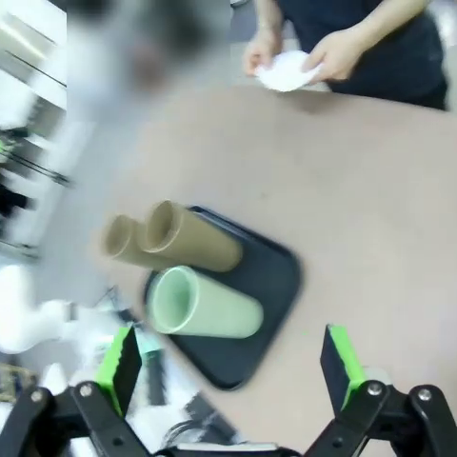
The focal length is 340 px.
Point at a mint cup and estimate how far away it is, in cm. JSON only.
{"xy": [201, 297], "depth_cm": 41.9}
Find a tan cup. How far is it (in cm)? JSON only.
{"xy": [177, 235], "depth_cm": 48.4}
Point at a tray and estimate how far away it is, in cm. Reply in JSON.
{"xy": [266, 275], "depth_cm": 54.8}
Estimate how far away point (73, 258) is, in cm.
316.8
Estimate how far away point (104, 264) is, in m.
0.918
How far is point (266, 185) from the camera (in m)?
0.614
